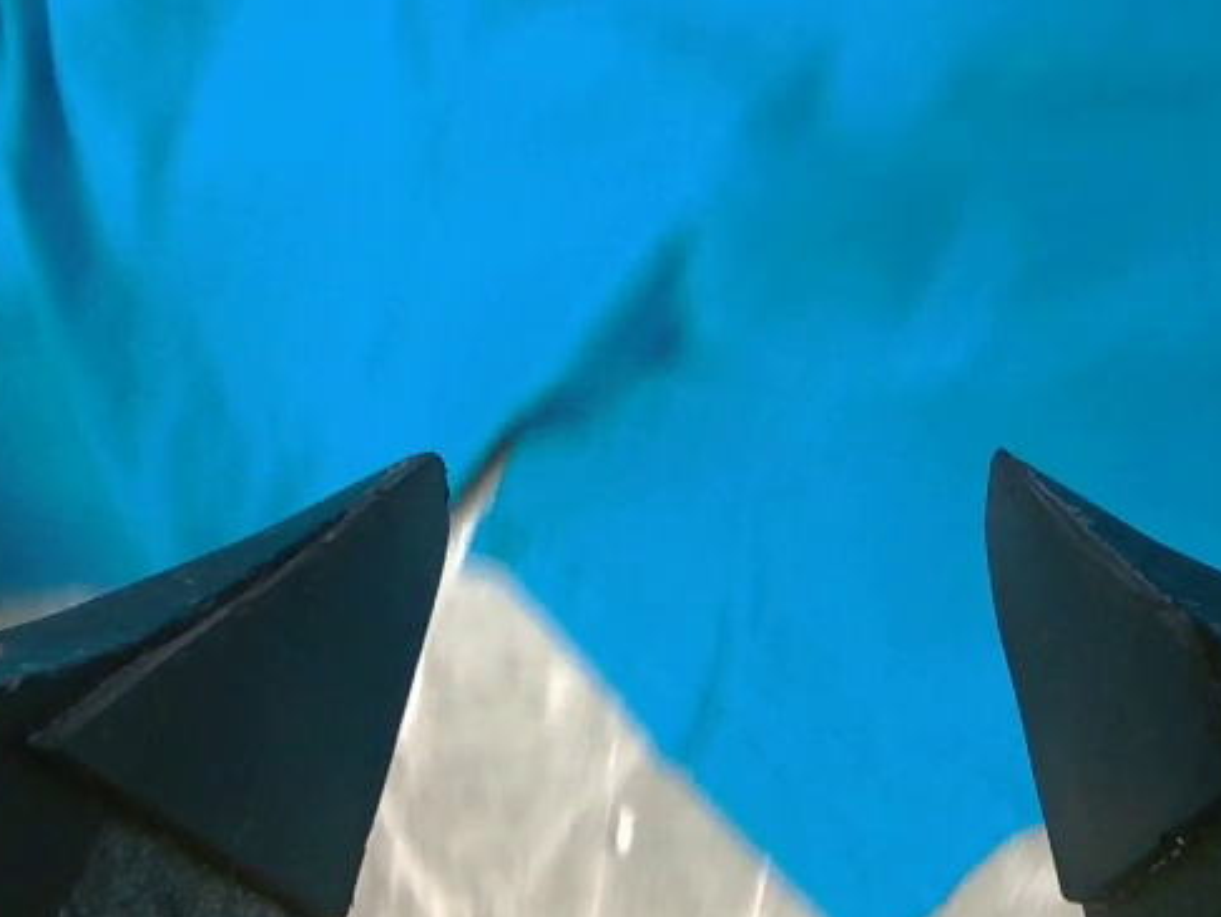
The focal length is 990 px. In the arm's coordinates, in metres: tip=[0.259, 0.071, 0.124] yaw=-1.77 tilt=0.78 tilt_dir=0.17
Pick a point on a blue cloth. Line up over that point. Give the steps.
Blue cloth: at (752, 139)
Going straight down, the gripper lands at: (882, 364)
Gap right in the image ≈ -0.034 m
Gap up in the image ≈ 0.057 m
Image right, in the arm's axes = (cos(yaw), sin(yaw)) = (cos(-1.77), sin(-1.77)) = (-0.198, -0.980)
Image up, in the arm's axes = (-sin(yaw), cos(yaw)) = (0.980, -0.198)
Move = gap right × image right + gap up × image up = -0.034 × (-0.198, -0.980) + 0.057 × (0.980, -0.198) = (0.063, 0.022) m
Goal = tip + move = (0.259, 0.071) + (0.063, 0.022) = (0.322, 0.093) m
Distance to move = √(0.063² + 0.022²) = 0.067 m
Lined up before moving (within 0.02 m)? 0.067 ≥ 0.02, so no
